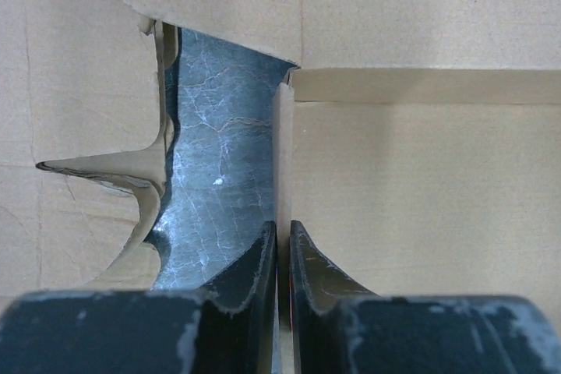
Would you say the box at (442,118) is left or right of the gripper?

Right, judging by the image.

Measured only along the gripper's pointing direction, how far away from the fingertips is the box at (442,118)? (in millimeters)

69 mm more.

